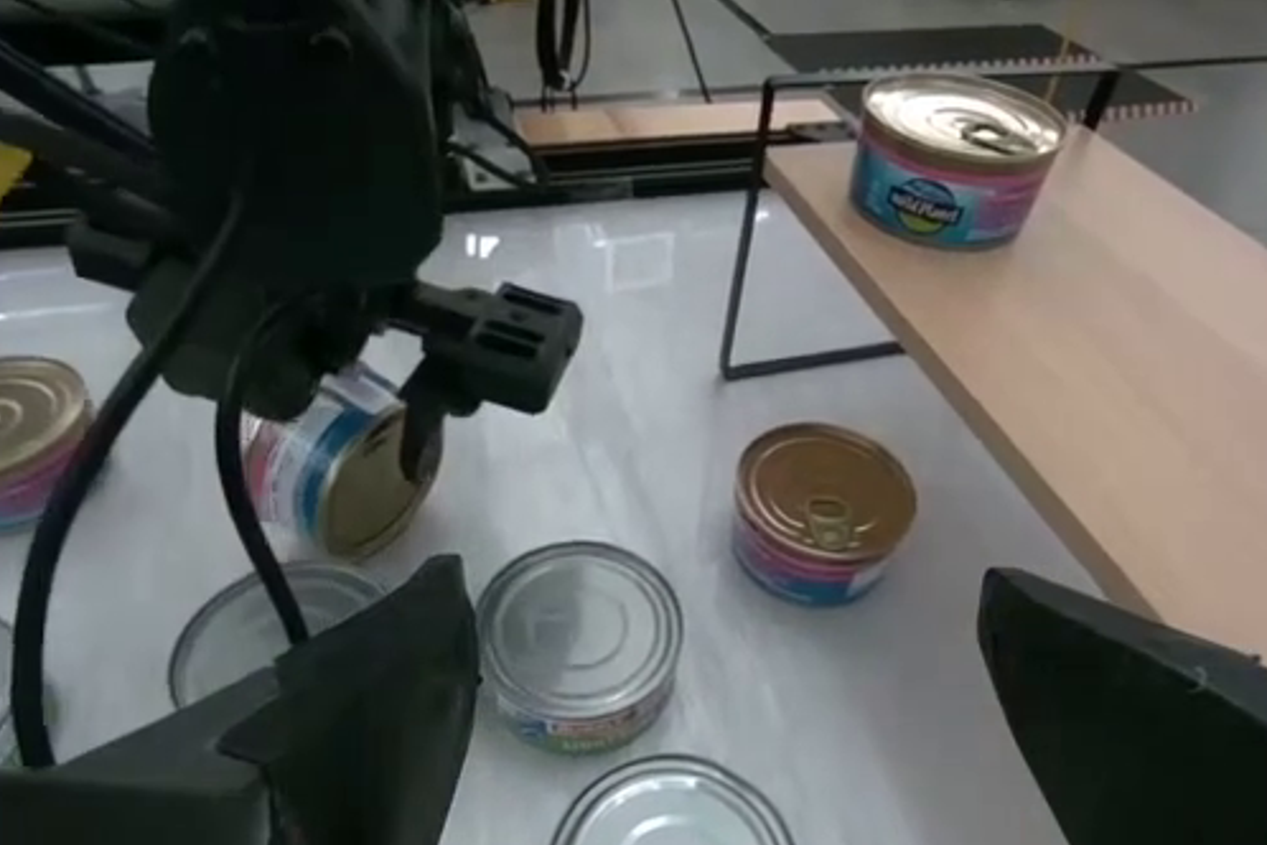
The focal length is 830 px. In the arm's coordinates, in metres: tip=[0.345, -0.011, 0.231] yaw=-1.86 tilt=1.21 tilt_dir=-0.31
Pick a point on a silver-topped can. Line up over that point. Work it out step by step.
Silver-topped can: pixel (578, 604)
Where the gripper would land: below the image
Error right in the image ~ -0.037 m
Error up in the image ~ 0.152 m
Image right, in the arm's axes = (cos(yaw), sin(yaw)) = (cos(-1.86), sin(-1.86)) = (-0.285, -0.958)
Image up, in the arm's axes = (-sin(yaw), cos(yaw)) = (0.958, -0.285)
Move = error right * image right + error up * image up = -0.037 * (-0.285, -0.958) + 0.152 * (0.958, -0.285) = (0.156, -0.008) m
Goal = tip + move = (0.345, -0.011) + (0.156, -0.008) = (0.501, -0.019) m
Length of the move = sqrt(0.156**2 + (-0.008)**2) = 0.156 m
Lined up already (within 0.02 m)? 0.156 >= 0.02, so no
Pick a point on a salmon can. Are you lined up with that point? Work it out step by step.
Salmon can: pixel (962, 136)
Where the gripper would land: below the image
Error right in the image ~ 0.111 m
Error up in the image ~ 0.266 m
Image right, in the arm's axes = (cos(yaw), sin(yaw)) = (cos(-1.86), sin(-1.86)) = (-0.285, -0.958)
Image up, in the arm's axes = (-sin(yaw), cos(yaw)) = (0.958, -0.285)
Move = error right * image right + error up * image up = 0.111 * (-0.285, -0.958) + 0.266 * (0.958, -0.285) = (0.223, -0.182) m
Goal = tip + move = (0.345, -0.011) + (0.223, -0.182) = (0.568, -0.193) m
Length of the move = sqrt(0.223**2 + (-0.182)**2) = 0.288 m
Lined up (within 0.02 m)? 0.288 >= 0.02, so no
